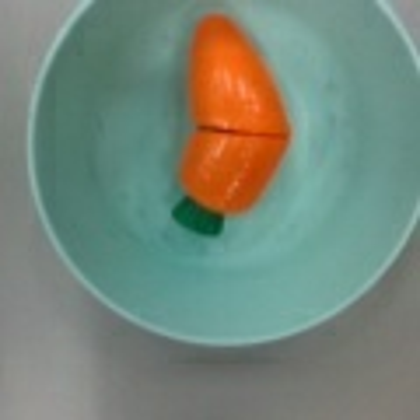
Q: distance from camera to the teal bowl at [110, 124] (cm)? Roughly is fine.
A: ~20 cm
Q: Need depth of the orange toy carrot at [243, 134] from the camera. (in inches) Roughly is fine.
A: ~7 in
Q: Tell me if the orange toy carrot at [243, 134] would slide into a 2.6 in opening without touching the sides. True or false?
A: true
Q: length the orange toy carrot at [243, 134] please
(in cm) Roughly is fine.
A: ~6 cm
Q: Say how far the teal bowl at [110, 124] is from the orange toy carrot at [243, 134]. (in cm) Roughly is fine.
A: ~6 cm
